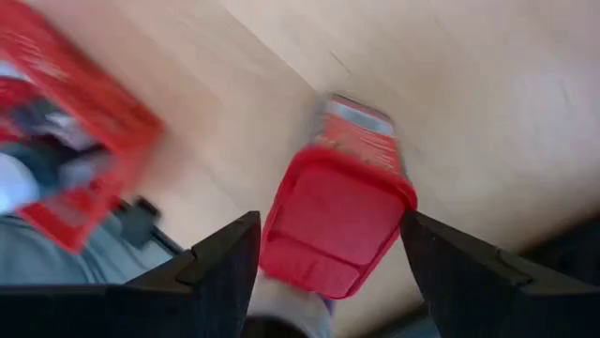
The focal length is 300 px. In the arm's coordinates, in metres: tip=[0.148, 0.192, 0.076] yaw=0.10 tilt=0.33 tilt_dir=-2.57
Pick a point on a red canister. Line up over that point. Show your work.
Red canister: pixel (338, 221)
Going straight down, the gripper lands at: (330, 222)
Offset right in the picture ≈ 0.002 m
Offset up in the picture ≈ 0.002 m
Picture right, in the arm's axes = (cos(yaw), sin(yaw)) = (cos(0.10), sin(0.10)) = (0.995, 0.100)
Picture up, in the arm's axes = (-sin(yaw), cos(yaw)) = (-0.100, 0.995)
Move = offset right · picture right + offset up · picture up = 0.002 · (0.995, 0.100) + 0.002 · (-0.100, 0.995) = (0.002, 0.002) m
Target = tip + move = (0.148, 0.192) + (0.002, 0.002) = (0.150, 0.194) m
Length of the move = √(0.002² + 0.002²) = 0.003 m
Lined up before moving (within 0.02 m)? 0.003 < 0.02, so yes
